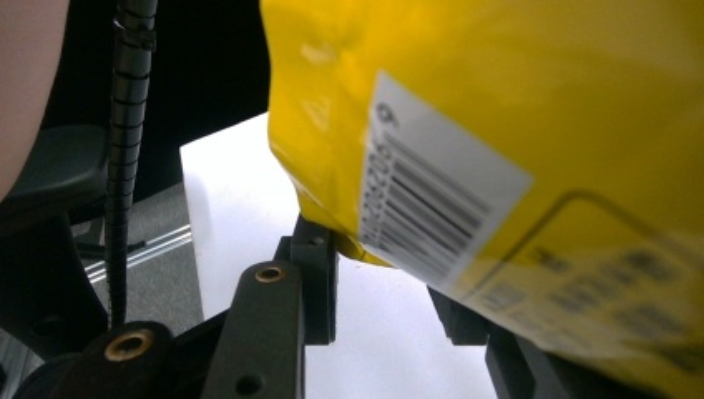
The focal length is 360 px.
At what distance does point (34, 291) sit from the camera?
0.282 meters

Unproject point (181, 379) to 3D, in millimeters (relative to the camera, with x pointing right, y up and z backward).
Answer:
(-30, -32, -63)

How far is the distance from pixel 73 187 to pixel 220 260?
0.103 m

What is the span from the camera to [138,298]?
1.054 metres

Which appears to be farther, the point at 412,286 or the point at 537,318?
the point at 412,286

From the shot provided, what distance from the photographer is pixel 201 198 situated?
0.319m

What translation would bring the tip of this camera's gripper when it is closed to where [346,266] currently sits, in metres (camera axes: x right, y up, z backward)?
(-0.012, -0.039, -0.132)

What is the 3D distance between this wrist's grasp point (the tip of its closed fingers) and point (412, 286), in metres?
0.127

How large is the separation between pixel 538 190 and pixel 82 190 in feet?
0.872

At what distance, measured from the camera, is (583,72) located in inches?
1.41

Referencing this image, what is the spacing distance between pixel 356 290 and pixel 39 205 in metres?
0.201

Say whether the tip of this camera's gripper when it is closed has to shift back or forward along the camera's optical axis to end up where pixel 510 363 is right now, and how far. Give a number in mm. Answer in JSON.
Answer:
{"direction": "back", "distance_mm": 37}

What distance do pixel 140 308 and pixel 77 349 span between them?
815mm

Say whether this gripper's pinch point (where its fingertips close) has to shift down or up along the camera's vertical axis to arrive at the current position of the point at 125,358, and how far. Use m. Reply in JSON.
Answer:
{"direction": "down", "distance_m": 0.019}

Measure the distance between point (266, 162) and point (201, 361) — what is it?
0.281m

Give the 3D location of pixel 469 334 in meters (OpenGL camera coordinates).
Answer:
(0.029, -0.033, -0.087)

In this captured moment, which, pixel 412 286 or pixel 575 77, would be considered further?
pixel 412 286

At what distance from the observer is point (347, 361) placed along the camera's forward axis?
0.203 metres

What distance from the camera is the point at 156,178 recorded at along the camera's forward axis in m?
1.154

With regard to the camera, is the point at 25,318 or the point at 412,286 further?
the point at 25,318

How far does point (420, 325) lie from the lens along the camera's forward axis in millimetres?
209

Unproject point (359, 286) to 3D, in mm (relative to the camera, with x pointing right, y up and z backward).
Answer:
(5, -56, -233)

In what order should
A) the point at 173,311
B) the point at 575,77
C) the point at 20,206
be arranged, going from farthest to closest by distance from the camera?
the point at 173,311 → the point at 20,206 → the point at 575,77

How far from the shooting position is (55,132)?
261mm

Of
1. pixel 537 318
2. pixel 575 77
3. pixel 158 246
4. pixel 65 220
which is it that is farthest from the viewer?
pixel 158 246

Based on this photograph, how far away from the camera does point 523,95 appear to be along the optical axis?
4.0cm

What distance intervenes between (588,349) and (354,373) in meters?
0.163
